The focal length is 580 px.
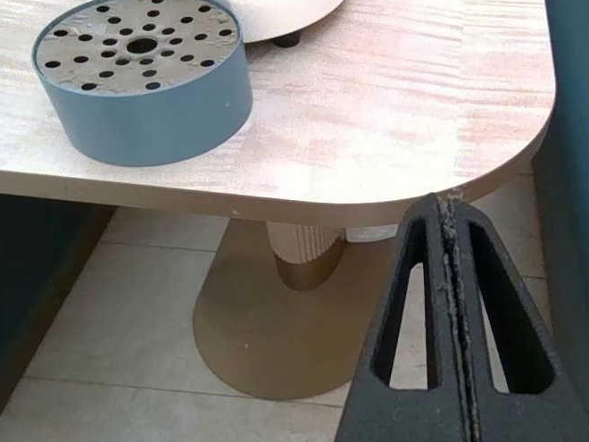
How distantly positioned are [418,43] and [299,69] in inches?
3.59

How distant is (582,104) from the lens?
32.55 inches

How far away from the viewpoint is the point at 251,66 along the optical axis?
16.66 inches

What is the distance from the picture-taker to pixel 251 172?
34.4 cm

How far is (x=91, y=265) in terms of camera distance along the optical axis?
1.302m

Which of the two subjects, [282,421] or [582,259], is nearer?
[582,259]

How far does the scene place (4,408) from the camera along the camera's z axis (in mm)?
1070

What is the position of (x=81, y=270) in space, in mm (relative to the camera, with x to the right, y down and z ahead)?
(-433, 103, 1266)

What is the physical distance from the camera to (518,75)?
14.83 inches

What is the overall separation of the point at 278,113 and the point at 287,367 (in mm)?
778

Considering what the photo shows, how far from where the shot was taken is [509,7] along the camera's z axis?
43.5 cm

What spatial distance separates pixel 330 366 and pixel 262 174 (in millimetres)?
791

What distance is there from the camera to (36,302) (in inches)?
43.33

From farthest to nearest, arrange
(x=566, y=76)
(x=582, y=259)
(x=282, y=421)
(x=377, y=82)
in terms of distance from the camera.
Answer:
(x=282, y=421)
(x=566, y=76)
(x=582, y=259)
(x=377, y=82)

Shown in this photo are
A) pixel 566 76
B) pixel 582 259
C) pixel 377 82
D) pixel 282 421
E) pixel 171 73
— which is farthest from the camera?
pixel 282 421

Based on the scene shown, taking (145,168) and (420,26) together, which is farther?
(420,26)

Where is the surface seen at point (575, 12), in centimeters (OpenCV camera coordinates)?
(51.4, -38.8, 100.0)

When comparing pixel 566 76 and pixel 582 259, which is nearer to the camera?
pixel 582 259

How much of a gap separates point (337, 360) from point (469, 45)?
0.775m

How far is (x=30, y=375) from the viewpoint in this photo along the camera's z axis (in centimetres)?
113.0

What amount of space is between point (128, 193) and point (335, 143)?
124mm

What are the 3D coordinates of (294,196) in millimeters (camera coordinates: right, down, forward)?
(1, -14, 328)

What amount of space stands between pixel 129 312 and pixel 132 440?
0.271m
